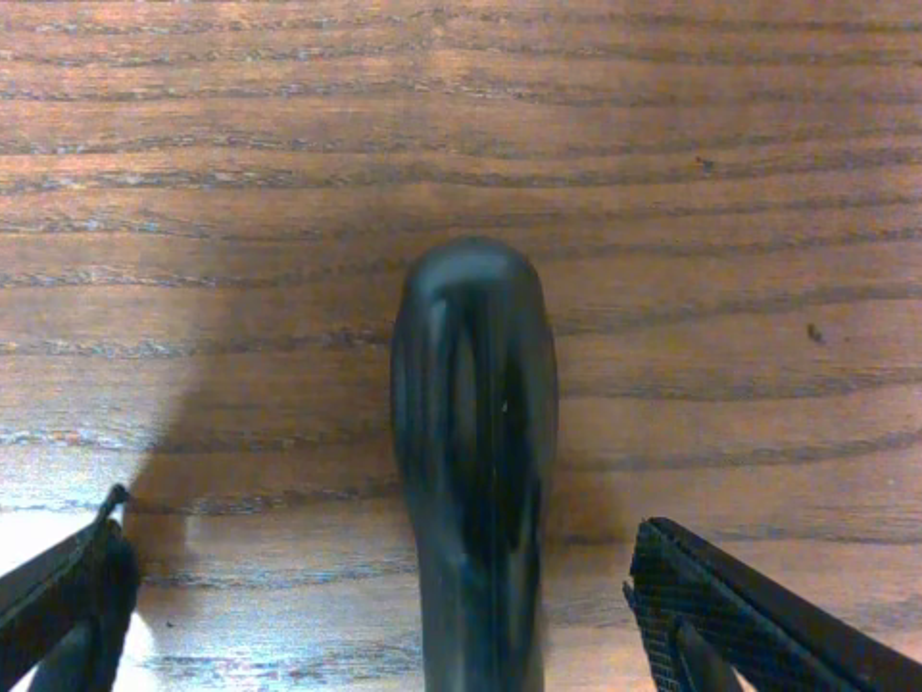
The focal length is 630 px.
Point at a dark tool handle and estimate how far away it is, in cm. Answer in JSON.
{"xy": [475, 391], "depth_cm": 8.1}
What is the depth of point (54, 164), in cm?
9.6
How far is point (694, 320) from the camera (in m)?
0.100
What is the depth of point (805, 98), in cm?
9.9
